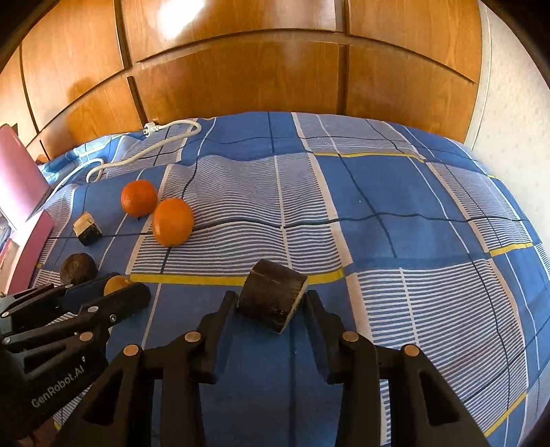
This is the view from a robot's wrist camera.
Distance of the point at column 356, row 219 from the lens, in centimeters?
16.2 cm
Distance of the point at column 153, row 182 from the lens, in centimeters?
21.3 cm
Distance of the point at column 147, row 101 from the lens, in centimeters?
29.6 cm
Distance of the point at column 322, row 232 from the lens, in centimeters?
15.6 cm
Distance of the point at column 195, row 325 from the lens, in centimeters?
11.6 cm
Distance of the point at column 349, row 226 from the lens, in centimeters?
15.8 cm
